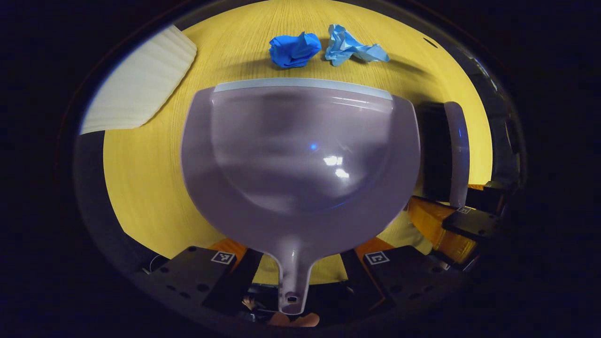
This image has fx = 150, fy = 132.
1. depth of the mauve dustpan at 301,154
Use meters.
approx. 0.145 m
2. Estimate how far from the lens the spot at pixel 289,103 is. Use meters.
approx. 0.137 m
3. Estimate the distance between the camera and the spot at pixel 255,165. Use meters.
approx. 0.146 m
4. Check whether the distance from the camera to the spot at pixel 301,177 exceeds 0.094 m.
yes
